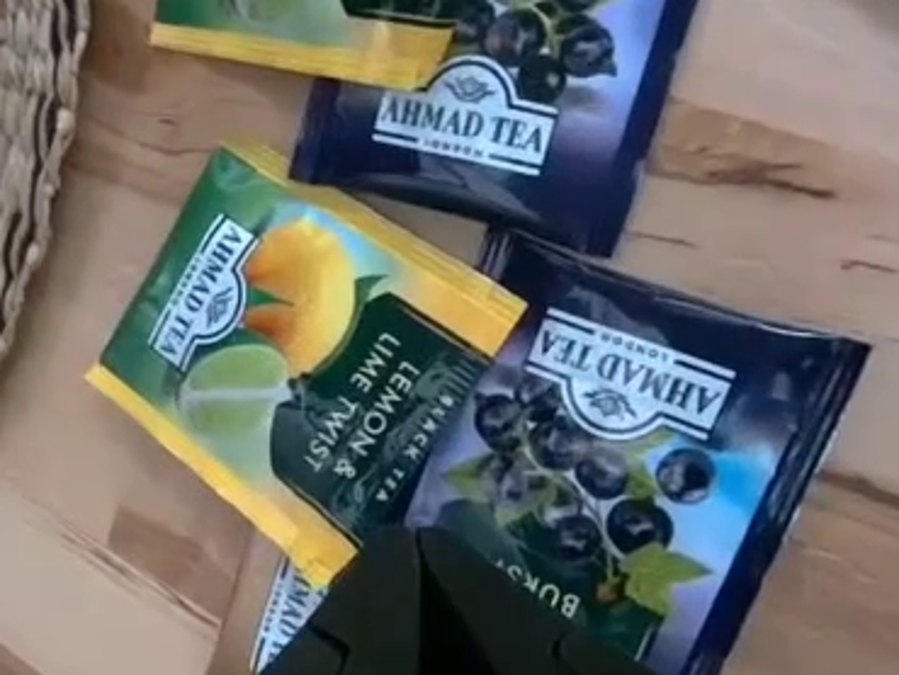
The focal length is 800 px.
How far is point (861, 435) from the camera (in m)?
0.119
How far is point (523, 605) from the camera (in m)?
0.079
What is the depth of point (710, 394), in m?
0.124
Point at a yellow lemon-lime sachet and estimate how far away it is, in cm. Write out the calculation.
Location: (312, 333)
Edge pixels: (216, 487), (378, 216)
Size in the image = sqrt((378 - 216)**2 + (487 - 216)**2) = 316 px
Physical size ~ 6.3 cm
Depth = focal length * physical size / size in the image = 800 * 6.3 / 316 = 15.9 cm
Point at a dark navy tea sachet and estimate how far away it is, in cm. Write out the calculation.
Location: (623, 464)
Edge pixels: (463, 418), (788, 521)
Size in the image = sqrt((788 - 463)**2 + (521 - 418)**2) = 341 px
Physical size ~ 5.3 cm
Depth = focal length * physical size / size in the image = 800 * 5.3 / 341 = 12.4 cm
